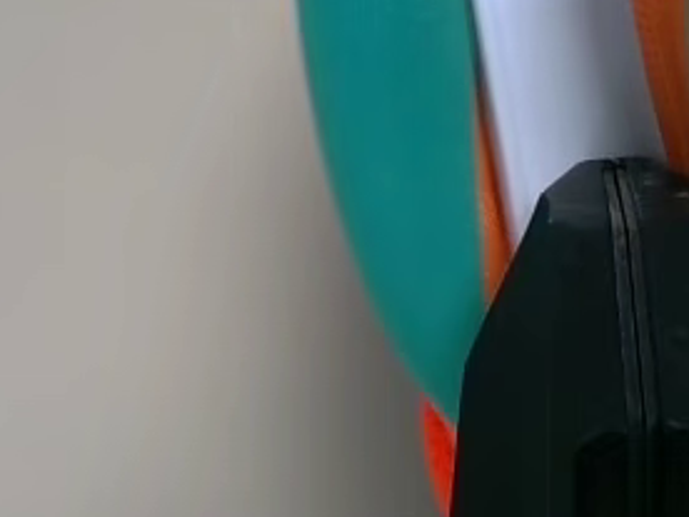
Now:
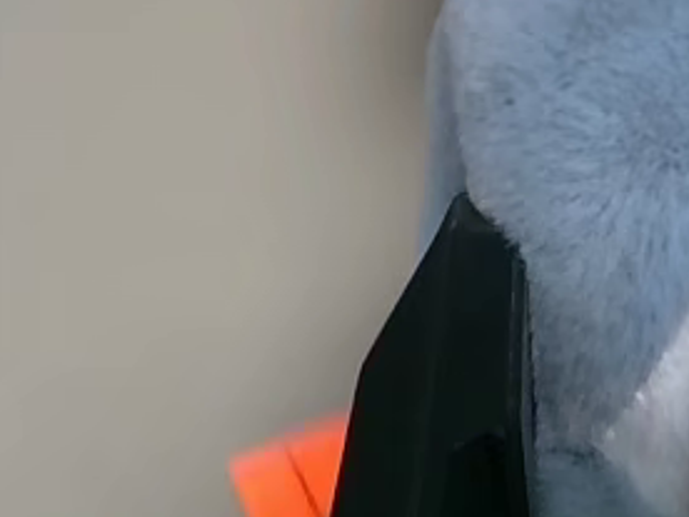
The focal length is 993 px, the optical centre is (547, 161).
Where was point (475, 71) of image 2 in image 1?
moved
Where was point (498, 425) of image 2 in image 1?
on the gripper
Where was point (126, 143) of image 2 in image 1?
out of view
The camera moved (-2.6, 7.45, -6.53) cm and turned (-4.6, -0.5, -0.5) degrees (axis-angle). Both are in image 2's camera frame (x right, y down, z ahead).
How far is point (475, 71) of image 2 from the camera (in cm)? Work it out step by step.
Same point in image 1: it moved, so can't triangulate
Depth by eye ≈ 10.9 cm
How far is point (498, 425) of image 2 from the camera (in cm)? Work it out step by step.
Same point in image 1: it moves with the camera, so can't triangulate
Depth by eye ≈ 7.6 cm
